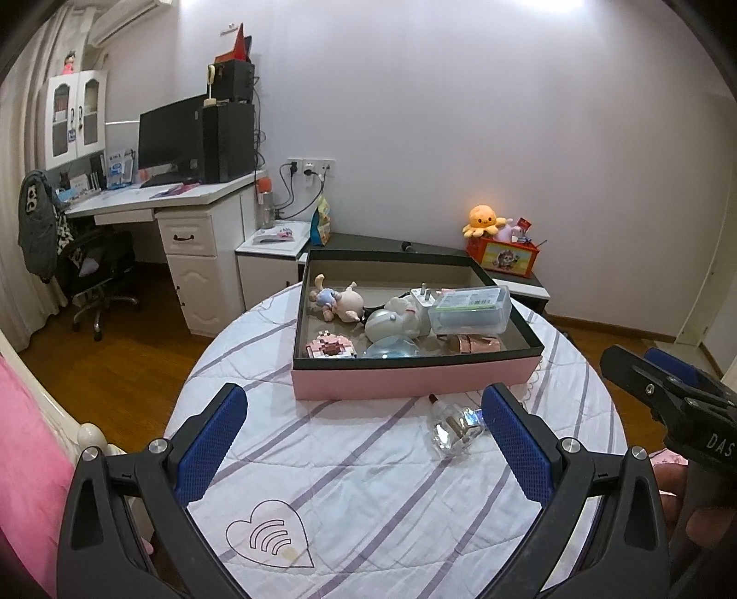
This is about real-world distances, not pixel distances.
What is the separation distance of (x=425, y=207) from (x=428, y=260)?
100.7 centimetres

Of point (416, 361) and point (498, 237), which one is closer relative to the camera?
point (416, 361)

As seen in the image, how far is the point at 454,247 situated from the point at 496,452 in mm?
1350

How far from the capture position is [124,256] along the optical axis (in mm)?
1258

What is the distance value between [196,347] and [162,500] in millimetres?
1432

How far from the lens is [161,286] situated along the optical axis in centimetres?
161.1

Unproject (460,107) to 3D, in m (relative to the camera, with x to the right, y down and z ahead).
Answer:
(0.467, -0.923, 1.048)

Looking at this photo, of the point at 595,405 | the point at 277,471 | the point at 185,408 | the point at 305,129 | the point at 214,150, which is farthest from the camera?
the point at 305,129

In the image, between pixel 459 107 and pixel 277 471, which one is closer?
pixel 277 471

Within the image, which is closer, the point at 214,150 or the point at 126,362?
the point at 214,150

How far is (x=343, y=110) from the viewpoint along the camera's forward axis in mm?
1124

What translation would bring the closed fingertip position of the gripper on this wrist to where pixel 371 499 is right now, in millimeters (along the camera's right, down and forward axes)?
(8, 126, 61)

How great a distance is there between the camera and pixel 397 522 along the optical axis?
174 mm

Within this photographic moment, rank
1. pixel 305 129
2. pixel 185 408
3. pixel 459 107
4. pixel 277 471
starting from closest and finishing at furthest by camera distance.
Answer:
pixel 277 471 → pixel 185 408 → pixel 459 107 → pixel 305 129

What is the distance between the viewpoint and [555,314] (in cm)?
159.6

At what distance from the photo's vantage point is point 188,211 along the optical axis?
3.001 feet

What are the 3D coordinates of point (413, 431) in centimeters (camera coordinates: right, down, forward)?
(5.1, 12.5, 25.2)

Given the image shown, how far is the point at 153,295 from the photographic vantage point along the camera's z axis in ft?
5.019

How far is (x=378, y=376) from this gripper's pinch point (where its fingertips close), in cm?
13.8

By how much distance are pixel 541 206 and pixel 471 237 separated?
465 mm

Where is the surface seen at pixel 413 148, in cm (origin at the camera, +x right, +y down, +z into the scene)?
(25.0, -74.0, 119.7)

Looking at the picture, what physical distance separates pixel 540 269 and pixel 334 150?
52.49 inches

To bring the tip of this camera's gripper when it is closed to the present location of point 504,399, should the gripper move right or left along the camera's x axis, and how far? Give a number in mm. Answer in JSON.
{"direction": "right", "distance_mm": 54}

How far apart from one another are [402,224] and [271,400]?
1.296 metres

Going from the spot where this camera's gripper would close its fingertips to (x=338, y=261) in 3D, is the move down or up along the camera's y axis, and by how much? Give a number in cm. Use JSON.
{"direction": "up", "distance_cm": 10.0}

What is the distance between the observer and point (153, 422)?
0.852 meters

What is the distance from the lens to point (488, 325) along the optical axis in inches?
11.10
